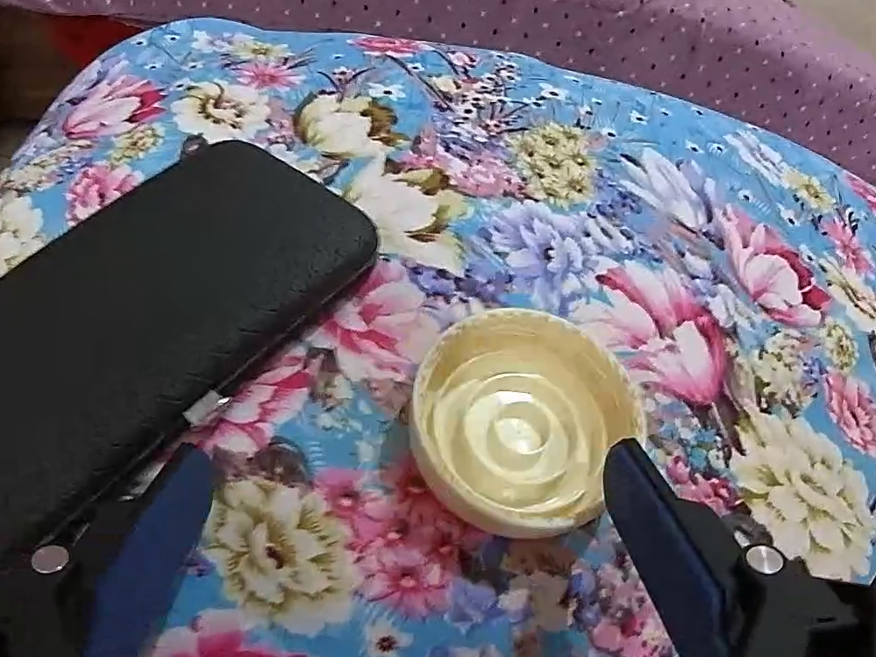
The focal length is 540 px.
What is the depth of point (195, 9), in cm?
75.9
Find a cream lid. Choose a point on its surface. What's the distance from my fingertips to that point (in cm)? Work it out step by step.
Where the fingertips would meet: at (403, 446), depth ~ 13.1 cm
Cream lid: at (522, 424), depth ~ 12.1 cm
Ahead = object depth - fingertip depth = 12.1 - 13.1 = -1.0 cm
Right of the fingertips ~ 2.7 cm
Down from the fingertips ~ -0.7 cm
Total distance = sqrt(ahead**2 + right**2 + down**2) = sqrt((-1.0)**2 + 2.7**2 + (-0.7)**2) = 3.0 cm
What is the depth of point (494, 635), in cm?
10.6
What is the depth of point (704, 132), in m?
0.241
